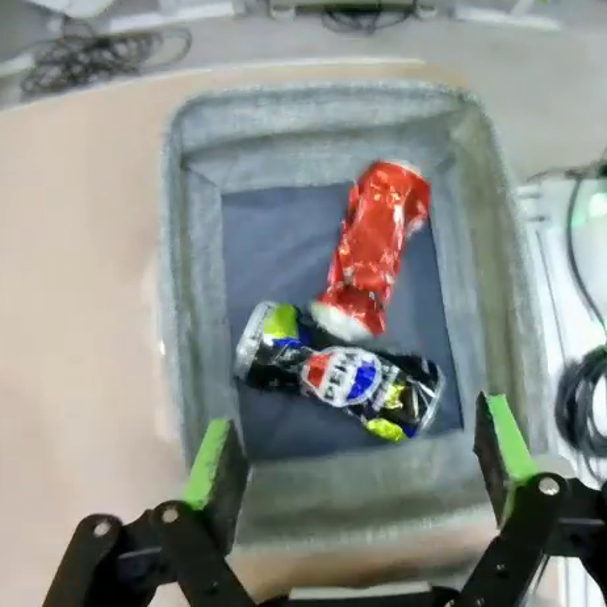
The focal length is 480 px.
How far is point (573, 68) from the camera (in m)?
1.47
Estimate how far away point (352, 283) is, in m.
0.31
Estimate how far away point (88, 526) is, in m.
0.09
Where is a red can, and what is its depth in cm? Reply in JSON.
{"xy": [392, 196], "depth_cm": 31.9}
